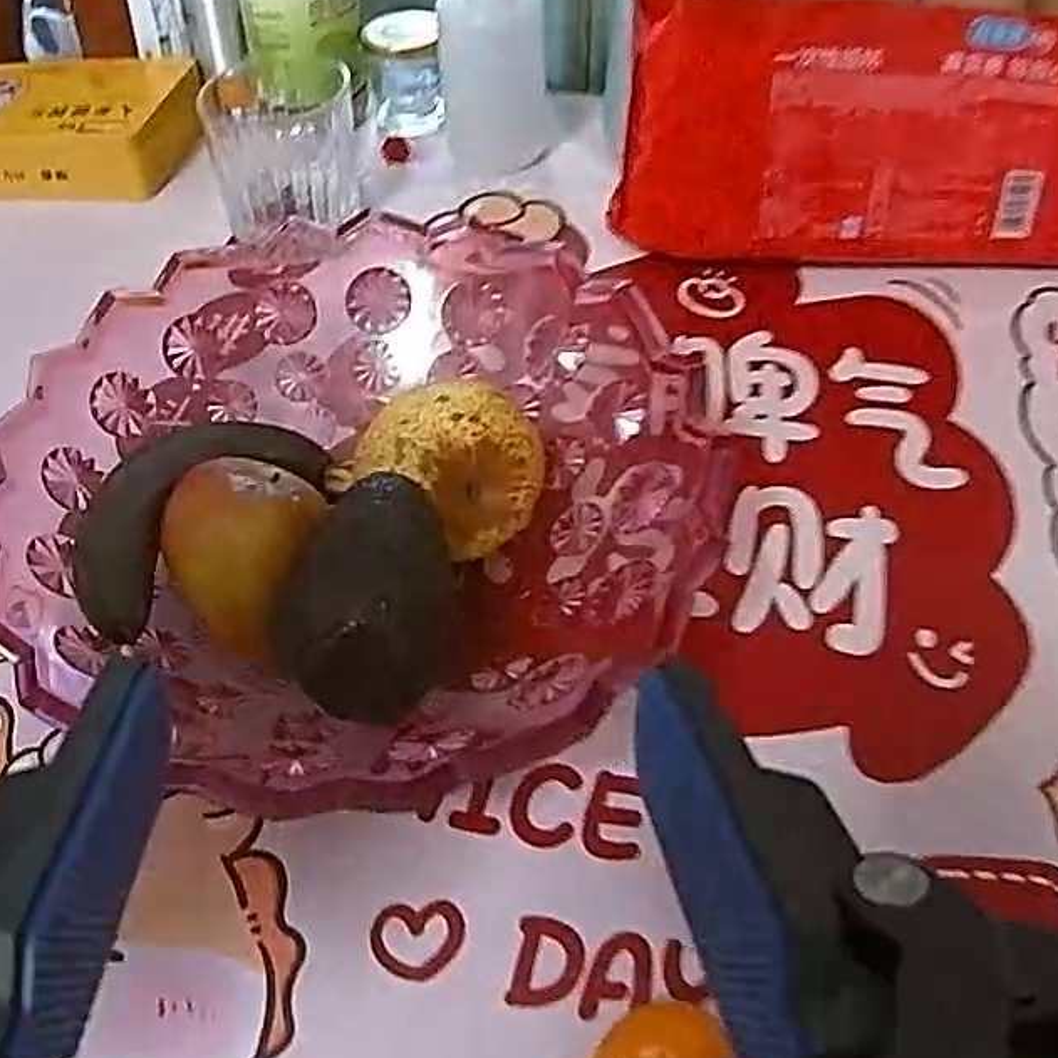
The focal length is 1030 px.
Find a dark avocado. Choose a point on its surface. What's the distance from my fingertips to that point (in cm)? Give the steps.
Where the fingertips would meet: pixel (409, 693), depth ≈ 12.9 cm
Dark avocado: pixel (374, 592), depth ≈ 31.9 cm
Ahead = object depth - fingertip depth = 31.9 - 12.9 = 19.0 cm
Right of the fingertips ≈ -0.9 cm
Down from the fingertips ≈ 2.0 cm
Distance = √(ahead² + right² + down²) = √(19.0² + (-0.9)² + 2.0²) = 19.1 cm
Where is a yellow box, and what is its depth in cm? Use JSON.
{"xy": [76, 131], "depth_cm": 59.1}
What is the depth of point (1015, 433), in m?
0.423
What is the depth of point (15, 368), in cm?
51.3
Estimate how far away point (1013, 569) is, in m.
0.373
